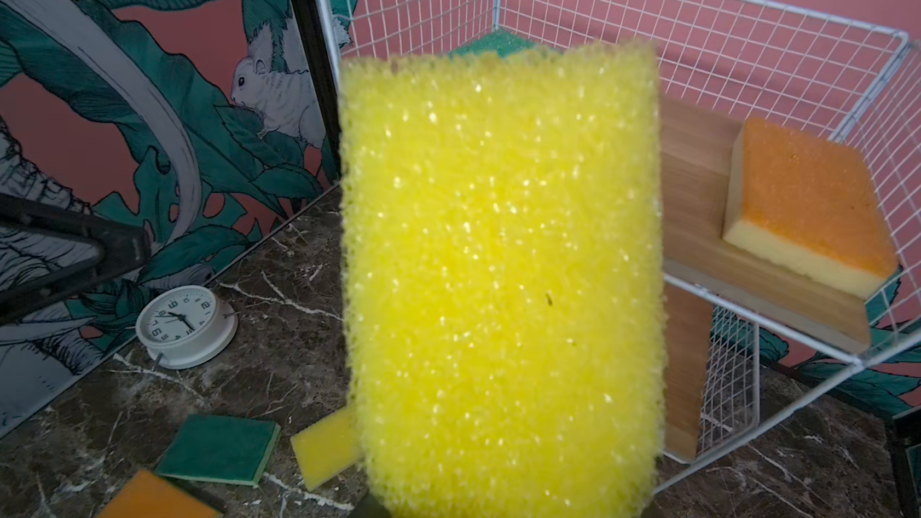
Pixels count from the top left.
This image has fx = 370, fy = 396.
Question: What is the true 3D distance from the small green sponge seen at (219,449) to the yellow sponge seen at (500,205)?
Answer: 57.2 cm.

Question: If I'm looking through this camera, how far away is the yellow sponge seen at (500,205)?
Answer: 7.8 cm.

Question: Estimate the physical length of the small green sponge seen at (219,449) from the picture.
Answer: 12.4 cm.

